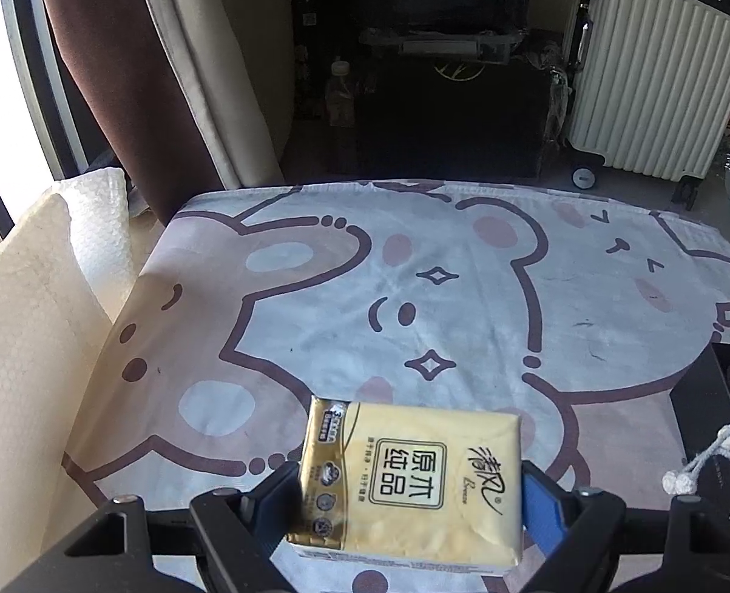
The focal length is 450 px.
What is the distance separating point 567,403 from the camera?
12.10 inches

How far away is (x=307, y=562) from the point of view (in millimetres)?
238

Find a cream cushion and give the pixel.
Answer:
(3, 347)

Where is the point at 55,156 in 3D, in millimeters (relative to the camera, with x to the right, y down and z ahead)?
(-363, -179, 423)

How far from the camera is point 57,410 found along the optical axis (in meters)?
0.304

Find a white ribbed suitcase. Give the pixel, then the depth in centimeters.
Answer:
(658,80), 66.1 centimeters

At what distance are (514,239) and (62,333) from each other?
43.1 cm

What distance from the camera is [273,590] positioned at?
0.193 feet

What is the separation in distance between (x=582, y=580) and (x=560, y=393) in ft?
0.929

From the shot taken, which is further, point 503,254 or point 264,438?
point 503,254

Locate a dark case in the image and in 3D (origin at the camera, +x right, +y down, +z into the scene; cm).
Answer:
[445, 116], at (13.0, -31.4, 73.2)

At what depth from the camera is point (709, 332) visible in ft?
1.164

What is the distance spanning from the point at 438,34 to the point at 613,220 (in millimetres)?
476

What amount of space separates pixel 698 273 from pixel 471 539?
48.0 centimetres

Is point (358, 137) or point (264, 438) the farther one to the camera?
point (358, 137)

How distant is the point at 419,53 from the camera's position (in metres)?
0.699

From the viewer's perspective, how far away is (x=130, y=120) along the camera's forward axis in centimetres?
39.5

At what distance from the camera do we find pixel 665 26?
579 millimetres

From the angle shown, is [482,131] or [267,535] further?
[482,131]

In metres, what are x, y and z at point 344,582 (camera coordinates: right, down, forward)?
(-0.015, 0.167, 0.228)

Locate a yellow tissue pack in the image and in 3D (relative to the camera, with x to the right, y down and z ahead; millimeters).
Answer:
(409,479), at (12, 52, 120)

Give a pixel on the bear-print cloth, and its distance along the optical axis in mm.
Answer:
[440,285], 396 mm
